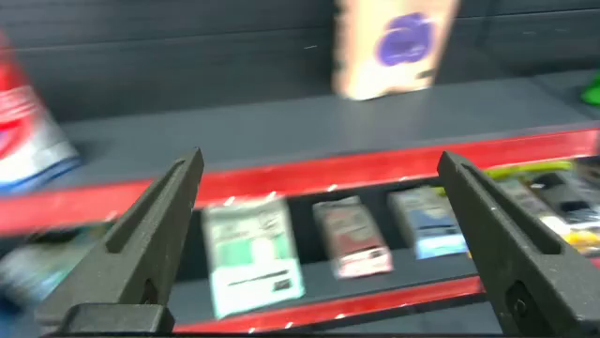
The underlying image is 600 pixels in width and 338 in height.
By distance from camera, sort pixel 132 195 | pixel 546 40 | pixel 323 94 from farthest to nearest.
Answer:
1. pixel 546 40
2. pixel 323 94
3. pixel 132 195

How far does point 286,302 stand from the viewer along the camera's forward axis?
66.7 cm

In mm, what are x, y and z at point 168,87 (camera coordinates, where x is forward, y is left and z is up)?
(537, 227, 151)

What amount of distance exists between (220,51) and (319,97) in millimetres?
241

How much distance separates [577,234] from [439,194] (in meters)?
0.302

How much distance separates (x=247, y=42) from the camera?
0.591 metres

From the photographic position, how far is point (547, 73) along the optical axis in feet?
1.723

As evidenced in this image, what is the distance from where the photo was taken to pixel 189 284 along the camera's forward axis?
724mm

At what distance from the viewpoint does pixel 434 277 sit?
2.324 feet

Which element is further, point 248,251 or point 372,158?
point 248,251

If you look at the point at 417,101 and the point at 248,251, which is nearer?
the point at 417,101

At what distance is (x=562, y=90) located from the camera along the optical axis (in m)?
0.481

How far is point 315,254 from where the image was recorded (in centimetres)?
74.2

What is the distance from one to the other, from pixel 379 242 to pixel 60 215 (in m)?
0.606

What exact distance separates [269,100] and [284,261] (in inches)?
14.21

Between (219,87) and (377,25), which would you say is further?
(219,87)

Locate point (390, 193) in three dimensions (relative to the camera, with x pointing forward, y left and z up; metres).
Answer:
(0.868, -0.258, -0.055)

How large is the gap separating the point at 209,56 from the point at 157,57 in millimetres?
99

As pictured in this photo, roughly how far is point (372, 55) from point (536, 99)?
0.853 feet

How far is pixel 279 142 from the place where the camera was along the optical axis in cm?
40.9

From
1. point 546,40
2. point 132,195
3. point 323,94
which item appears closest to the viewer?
point 132,195

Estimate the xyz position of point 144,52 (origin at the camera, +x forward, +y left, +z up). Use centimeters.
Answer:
(58.0, 29.0, 23.0)

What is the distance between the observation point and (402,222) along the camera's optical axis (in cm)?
80.7
